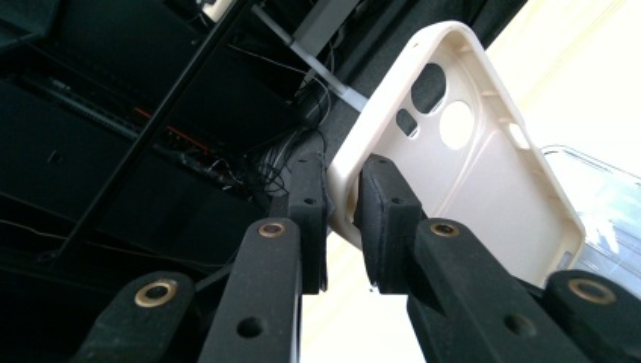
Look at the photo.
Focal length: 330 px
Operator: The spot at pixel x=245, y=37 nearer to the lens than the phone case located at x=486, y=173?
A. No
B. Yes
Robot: A. No
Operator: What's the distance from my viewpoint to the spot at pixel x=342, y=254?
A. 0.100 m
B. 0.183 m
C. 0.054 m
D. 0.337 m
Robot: D. 0.337 m
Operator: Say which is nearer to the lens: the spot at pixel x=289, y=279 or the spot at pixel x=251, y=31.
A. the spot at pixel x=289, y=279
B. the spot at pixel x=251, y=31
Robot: A. the spot at pixel x=289, y=279
